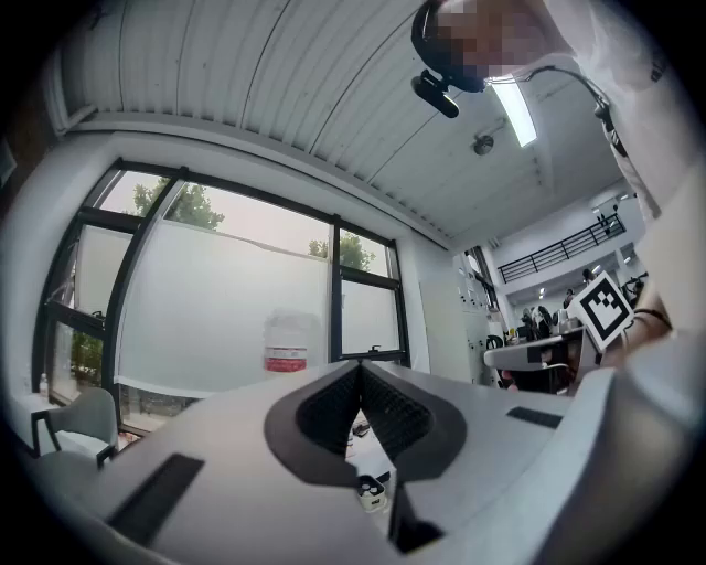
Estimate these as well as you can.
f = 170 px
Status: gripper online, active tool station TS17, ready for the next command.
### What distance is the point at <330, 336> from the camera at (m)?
1.31 meters

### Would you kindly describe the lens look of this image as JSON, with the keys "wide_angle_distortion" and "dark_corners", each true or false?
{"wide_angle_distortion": true, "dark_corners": true}

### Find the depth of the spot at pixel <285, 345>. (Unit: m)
0.61 meters

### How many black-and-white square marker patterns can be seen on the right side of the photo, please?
There is one black-and-white square marker on the right side.

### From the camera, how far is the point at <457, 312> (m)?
1.39 meters

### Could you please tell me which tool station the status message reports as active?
The active tool station is TS17.

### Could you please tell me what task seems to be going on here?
Someone appears to be holding or operating a gripper device indoors, though the exact task isn't clear.

